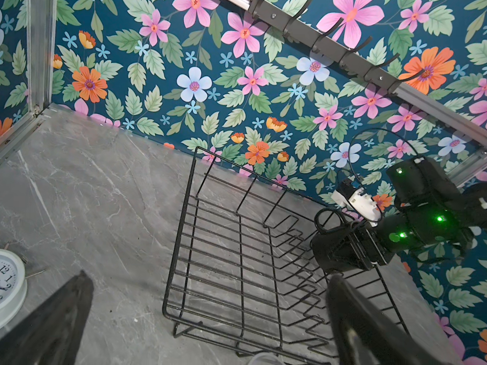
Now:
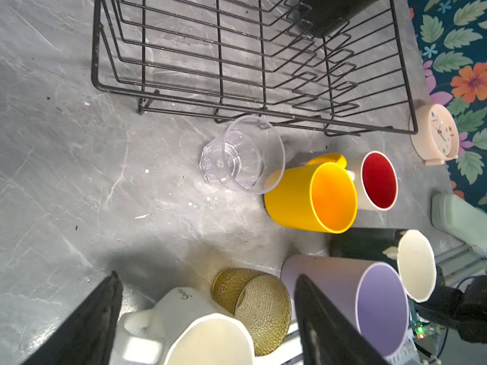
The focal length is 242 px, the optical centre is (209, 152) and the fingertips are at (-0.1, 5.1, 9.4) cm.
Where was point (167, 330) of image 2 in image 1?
out of view
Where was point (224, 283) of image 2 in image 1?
out of view
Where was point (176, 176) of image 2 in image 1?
out of view
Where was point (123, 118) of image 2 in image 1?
[159, 339]
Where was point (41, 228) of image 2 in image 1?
out of view
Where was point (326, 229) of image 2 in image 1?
out of view
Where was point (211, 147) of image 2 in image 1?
out of view
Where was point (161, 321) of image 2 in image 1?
out of view
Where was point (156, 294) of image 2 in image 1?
out of view
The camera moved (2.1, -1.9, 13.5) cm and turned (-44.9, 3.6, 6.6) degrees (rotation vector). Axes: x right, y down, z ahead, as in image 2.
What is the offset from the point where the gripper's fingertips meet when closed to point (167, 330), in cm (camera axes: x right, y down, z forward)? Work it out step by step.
Match in image 1: out of view, so can't triangulate
Estimated depth ≈ 20.5 cm
Right of the camera ≈ -3.5 cm
Down from the camera ≈ 14.2 cm
Offset = (right, down, depth) − fingertips = (-3.5, 14.2, 20.5) − (-0.1, 5.1, 9.4) = (-3.4, 9.1, 11.1) cm
Between the fingers? no
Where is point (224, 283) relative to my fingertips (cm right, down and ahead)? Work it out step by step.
Match in image 1: out of view, so can't triangulate
Estimated depth ≈ 28.1 cm
Right of the camera ≈ 1.8 cm
Down from the camera ≈ 14.4 cm
Offset = (right, down, depth) − fingertips = (1.8, 14.4, 28.1) − (-0.1, 5.1, 9.4) = (1.9, 9.3, 18.7) cm
Between the fingers? no
